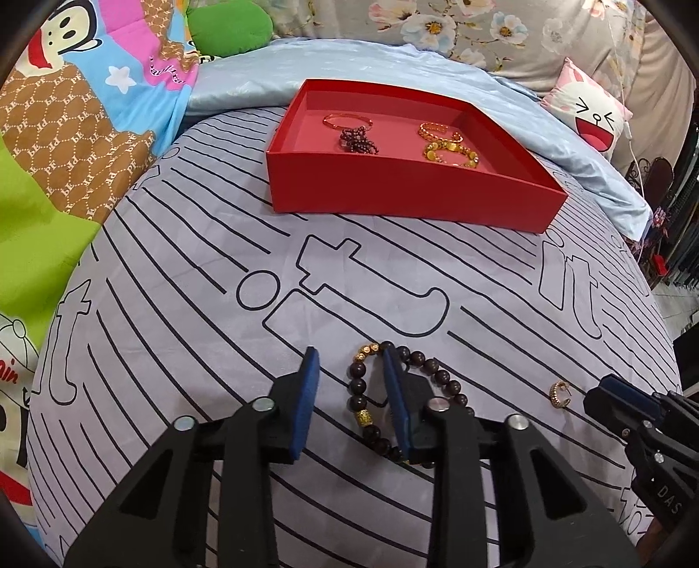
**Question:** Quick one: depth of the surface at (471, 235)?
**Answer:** 187mm

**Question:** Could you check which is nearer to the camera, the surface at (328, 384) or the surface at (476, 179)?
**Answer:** the surface at (328, 384)

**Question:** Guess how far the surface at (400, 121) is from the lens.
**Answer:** 313mm

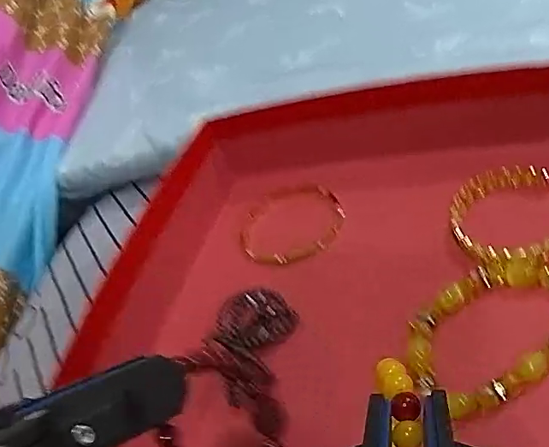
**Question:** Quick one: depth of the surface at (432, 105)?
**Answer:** 260mm

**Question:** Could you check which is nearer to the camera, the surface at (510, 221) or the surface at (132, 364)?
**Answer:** the surface at (132, 364)

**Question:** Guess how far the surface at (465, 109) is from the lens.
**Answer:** 253mm

